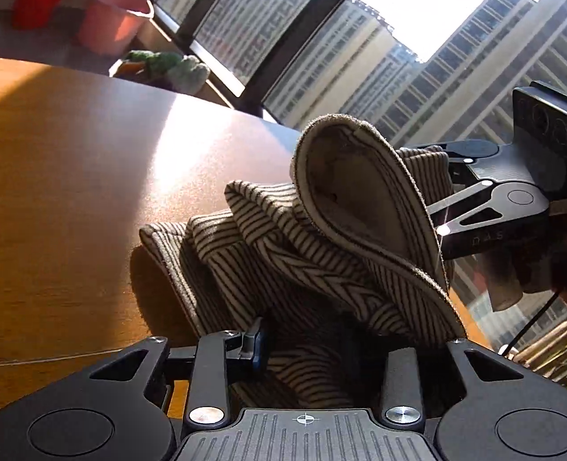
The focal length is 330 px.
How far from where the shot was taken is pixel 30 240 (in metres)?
0.116

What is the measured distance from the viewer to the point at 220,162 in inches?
9.94

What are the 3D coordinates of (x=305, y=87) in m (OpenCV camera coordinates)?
(0.080, -0.573, 1.250)

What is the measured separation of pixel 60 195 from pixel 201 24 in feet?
5.899

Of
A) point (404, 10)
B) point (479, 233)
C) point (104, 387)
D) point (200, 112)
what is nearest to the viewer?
point (104, 387)

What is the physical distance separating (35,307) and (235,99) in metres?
1.353

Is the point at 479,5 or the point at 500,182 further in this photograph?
the point at 479,5

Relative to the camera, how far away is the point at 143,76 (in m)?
1.369

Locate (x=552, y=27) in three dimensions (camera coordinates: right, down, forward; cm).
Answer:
(88.0, -69.7, 66.9)

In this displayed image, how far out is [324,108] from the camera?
1.224m

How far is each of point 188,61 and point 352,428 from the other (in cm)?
157.0

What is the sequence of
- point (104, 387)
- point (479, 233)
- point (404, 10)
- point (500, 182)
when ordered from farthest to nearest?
point (404, 10)
point (500, 182)
point (479, 233)
point (104, 387)

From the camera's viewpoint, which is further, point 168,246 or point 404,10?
point 404,10

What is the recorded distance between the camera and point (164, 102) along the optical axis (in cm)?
26.6

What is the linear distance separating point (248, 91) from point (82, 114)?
1213 millimetres

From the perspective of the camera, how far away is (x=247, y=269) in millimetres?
126

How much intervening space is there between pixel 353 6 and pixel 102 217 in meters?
1.317

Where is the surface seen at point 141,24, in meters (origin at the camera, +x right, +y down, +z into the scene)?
(-0.776, -1.099, 1.408)

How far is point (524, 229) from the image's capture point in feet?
0.509

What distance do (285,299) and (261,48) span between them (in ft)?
4.853

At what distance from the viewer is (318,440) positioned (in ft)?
0.187

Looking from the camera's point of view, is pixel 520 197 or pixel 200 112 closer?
pixel 520 197

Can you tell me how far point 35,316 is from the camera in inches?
3.87
